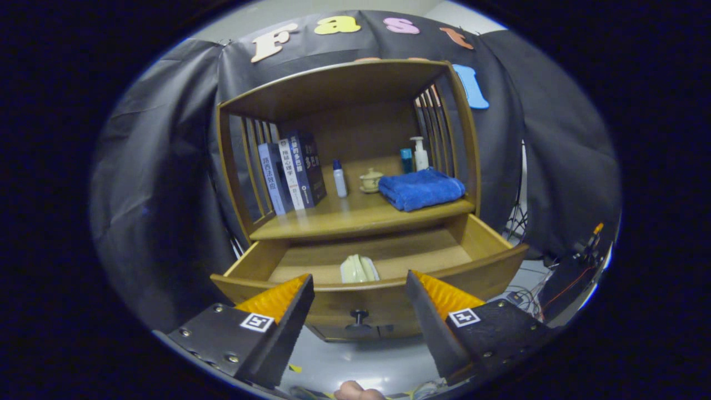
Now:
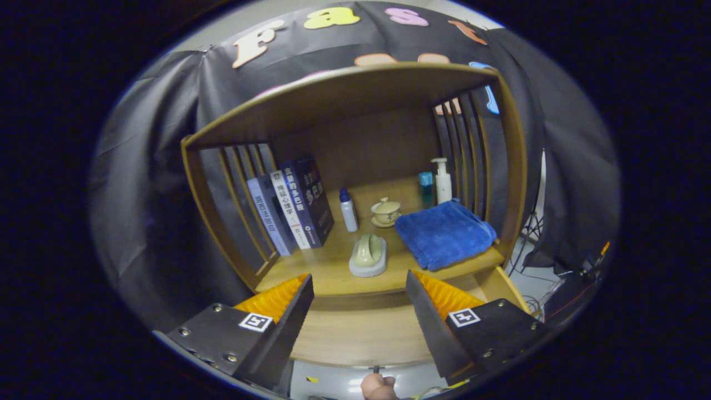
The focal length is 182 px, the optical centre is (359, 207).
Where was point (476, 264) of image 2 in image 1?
[448, 209]
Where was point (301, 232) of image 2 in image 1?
[298, 192]
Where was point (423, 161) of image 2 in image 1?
[404, 143]
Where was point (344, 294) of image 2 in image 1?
[330, 229]
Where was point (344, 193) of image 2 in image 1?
[337, 162]
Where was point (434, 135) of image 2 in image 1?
[414, 123]
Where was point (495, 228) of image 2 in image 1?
[464, 185]
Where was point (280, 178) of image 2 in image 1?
[286, 144]
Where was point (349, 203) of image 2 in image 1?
[340, 171]
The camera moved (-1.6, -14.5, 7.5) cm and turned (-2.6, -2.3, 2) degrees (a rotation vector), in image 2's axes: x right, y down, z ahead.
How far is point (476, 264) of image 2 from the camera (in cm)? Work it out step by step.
Same point in image 1: (448, 209)
Lens distortion: too large to triangulate
Estimated depth ~ 27.8 cm
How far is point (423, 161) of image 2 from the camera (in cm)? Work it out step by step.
Same point in image 1: (404, 143)
Lens distortion: too large to triangulate
Estimated depth ~ 53.5 cm
